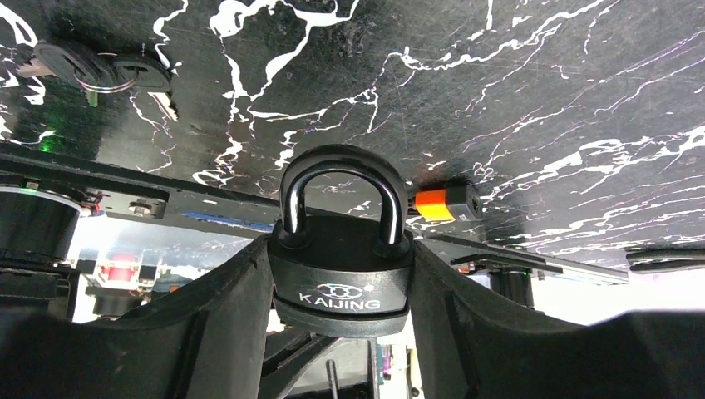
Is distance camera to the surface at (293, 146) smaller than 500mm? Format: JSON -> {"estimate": true}
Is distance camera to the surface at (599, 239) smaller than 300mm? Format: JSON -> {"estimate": false}
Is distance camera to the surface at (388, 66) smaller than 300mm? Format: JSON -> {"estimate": true}
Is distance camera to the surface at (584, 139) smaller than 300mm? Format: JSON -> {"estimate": true}
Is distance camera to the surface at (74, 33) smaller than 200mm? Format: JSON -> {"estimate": true}
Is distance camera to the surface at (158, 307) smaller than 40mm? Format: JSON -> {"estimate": false}
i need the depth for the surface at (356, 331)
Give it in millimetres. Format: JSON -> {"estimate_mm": 142}
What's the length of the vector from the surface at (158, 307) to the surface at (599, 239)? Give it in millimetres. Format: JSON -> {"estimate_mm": 478}
